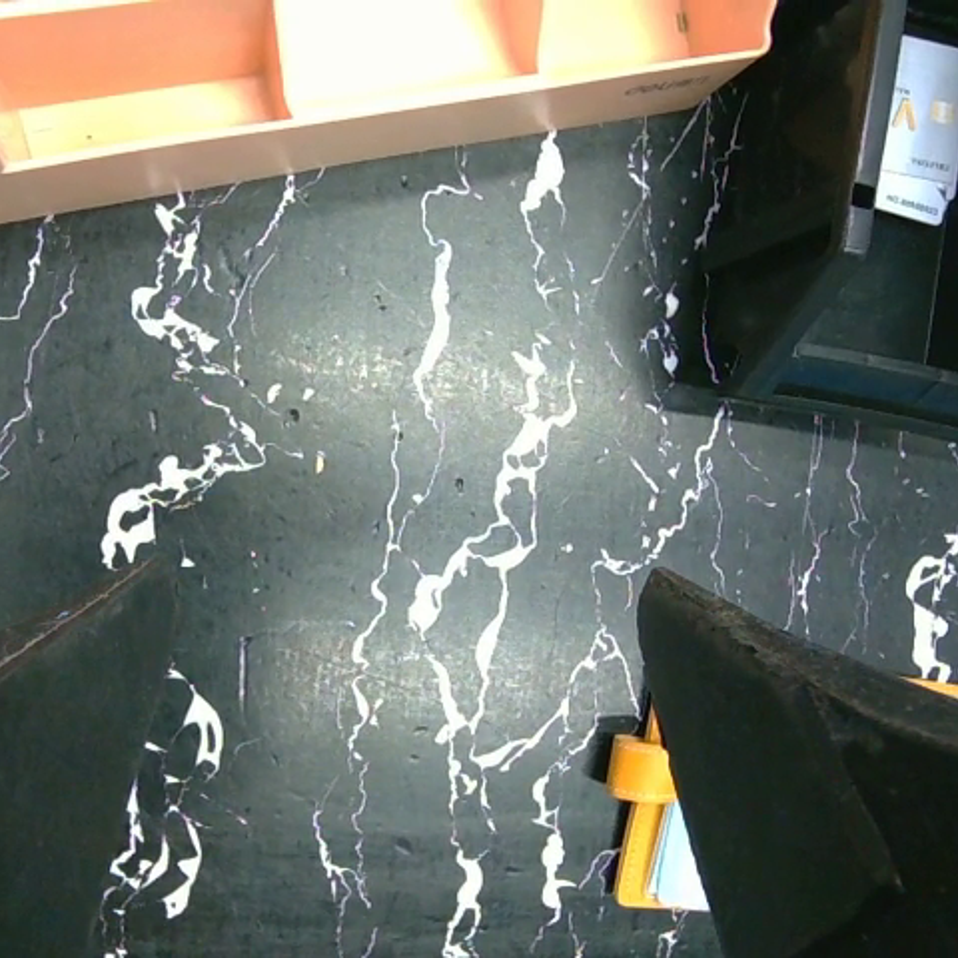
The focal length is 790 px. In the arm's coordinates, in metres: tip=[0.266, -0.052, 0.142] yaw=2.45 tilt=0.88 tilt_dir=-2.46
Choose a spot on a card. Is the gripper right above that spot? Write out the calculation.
Card: pixel (927, 108)
Going straight down, the gripper lands at: (326, 532)
Error right in the image ≈ 0.236 m
Error up in the image ≈ 0.167 m
Image right, in the arm's axes = (cos(yaw), sin(yaw)) = (cos(2.45), sin(2.45)) = (-0.770, 0.638)
Image up, in the arm's axes = (-sin(yaw), cos(yaw)) = (-0.638, -0.770)
Move = error right · image right + error up · image up = 0.236 · (-0.770, 0.638) + 0.167 · (-0.638, -0.770) = (-0.288, 0.022) m
Goal = tip + move = (0.266, -0.052) + (-0.288, 0.022) = (-0.022, -0.030) m
Length of the move = √((-0.288)² + 0.022²) = 0.289 m
Lined up (within 0.02 m)? 0.289 ≥ 0.02, so no
